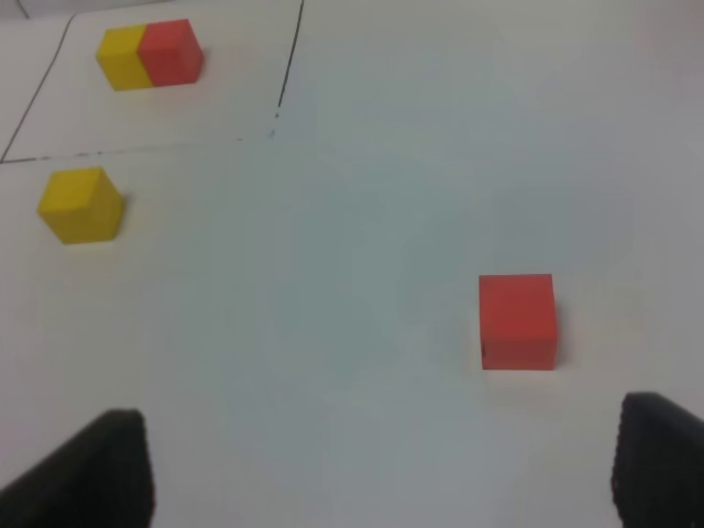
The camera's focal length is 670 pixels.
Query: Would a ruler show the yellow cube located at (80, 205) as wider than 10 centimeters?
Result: No
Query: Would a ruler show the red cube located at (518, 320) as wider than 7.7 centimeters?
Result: No
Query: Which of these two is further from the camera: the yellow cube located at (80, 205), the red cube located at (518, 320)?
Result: The yellow cube
